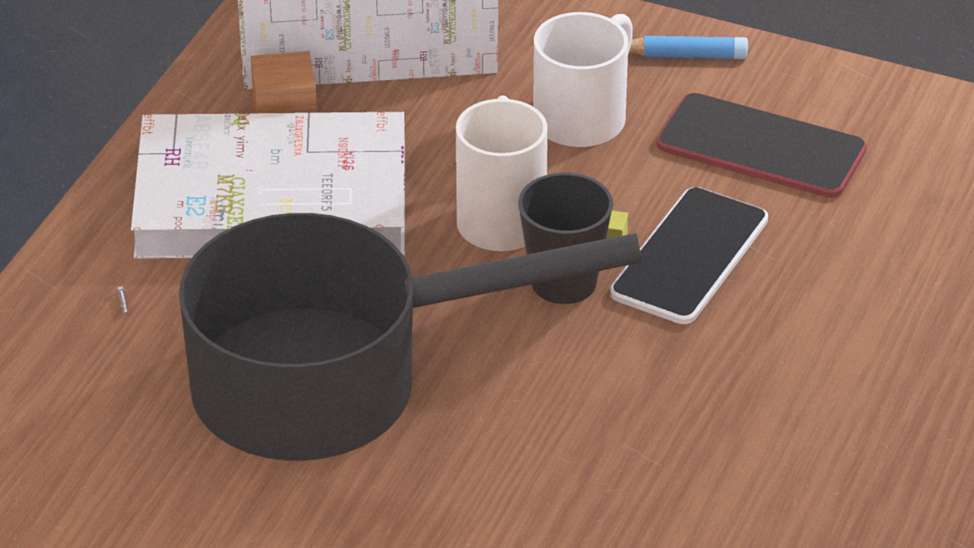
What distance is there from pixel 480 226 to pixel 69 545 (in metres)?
0.434

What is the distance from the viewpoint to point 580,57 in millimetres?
2661

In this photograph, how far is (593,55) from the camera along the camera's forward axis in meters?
2.657

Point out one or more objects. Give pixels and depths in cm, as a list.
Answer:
- mug (497, 170): 247.9 cm

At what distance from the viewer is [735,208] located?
255.8 centimetres

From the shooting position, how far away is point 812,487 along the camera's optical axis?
2.335m

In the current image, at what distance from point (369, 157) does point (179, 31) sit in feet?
4.800

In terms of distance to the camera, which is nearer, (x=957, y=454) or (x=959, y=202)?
(x=957, y=454)

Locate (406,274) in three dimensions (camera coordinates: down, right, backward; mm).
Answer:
(0, -59, -2371)

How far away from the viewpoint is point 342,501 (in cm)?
232.5

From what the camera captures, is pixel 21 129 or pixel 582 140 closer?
pixel 582 140

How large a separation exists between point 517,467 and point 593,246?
17.0 cm

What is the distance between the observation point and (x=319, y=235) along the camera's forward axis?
2428 millimetres

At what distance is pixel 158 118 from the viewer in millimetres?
2610

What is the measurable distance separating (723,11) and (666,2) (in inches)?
2.84

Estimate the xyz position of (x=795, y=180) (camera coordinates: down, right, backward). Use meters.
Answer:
(-0.075, 0.246, -2.585)

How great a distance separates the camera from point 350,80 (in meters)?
2.691

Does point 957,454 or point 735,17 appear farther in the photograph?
point 735,17
